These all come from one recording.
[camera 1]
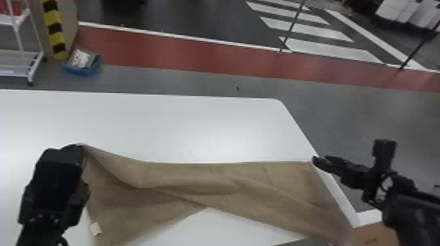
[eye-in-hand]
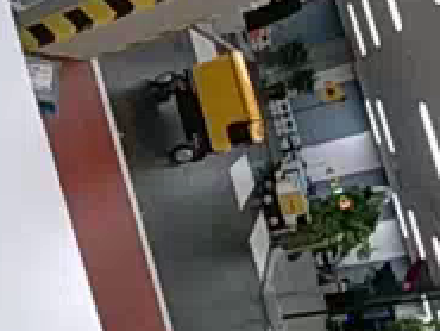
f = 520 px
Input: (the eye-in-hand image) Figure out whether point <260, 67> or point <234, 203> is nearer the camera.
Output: Point <234, 203> is nearer the lens.
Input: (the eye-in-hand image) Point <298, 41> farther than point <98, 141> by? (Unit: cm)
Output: 894 cm, approximately.
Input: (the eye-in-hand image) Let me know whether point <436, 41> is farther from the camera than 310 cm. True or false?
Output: True.
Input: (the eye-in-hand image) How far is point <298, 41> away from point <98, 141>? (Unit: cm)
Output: I'd say 960 cm.
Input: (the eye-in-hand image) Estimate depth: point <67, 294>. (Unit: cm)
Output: Roughly 54 cm.
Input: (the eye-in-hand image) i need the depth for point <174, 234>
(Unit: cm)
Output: That's 385 cm.
